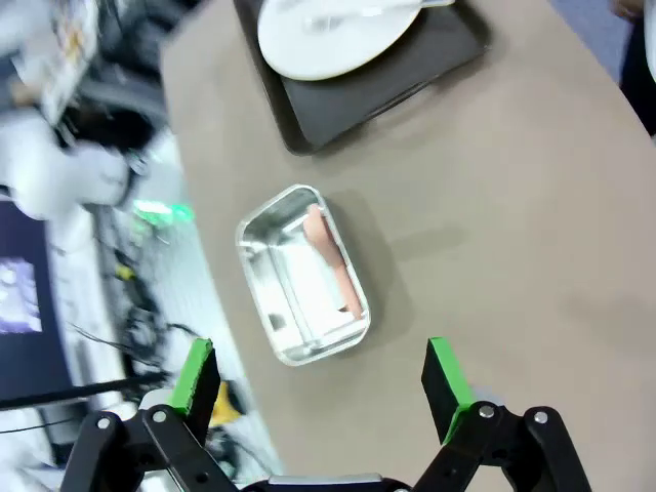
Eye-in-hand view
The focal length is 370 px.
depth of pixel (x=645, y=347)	0.26 m
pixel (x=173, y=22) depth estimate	1.58 m
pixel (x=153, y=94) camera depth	1.86 m
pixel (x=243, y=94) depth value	0.53 m
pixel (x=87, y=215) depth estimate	0.99 m
